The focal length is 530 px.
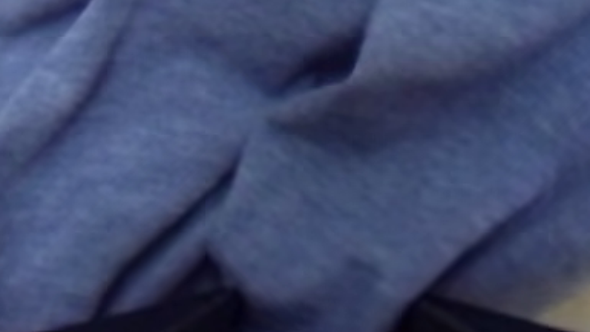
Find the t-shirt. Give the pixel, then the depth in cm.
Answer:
(474, 20), 9.3 cm

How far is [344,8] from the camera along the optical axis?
104 mm

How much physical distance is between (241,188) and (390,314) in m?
0.038

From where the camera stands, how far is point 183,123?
11.0 cm

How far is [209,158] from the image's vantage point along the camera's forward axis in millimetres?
108

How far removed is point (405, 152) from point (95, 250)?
0.218ft

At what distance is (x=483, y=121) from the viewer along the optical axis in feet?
0.321

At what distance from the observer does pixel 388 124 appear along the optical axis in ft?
0.329

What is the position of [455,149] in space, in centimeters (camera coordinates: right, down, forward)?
(3.1, -0.3, 9.8)

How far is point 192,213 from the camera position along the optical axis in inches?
4.24

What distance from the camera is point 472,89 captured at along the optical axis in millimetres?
97

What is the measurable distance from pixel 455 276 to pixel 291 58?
5.5 cm

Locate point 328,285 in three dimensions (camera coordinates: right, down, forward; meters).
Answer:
(0.006, 0.023, 0.099)

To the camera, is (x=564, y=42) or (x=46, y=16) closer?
(x=564, y=42)

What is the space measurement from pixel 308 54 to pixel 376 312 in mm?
53

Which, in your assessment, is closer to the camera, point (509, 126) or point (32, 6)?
point (509, 126)

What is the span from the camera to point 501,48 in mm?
93

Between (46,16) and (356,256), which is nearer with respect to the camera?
(356,256)
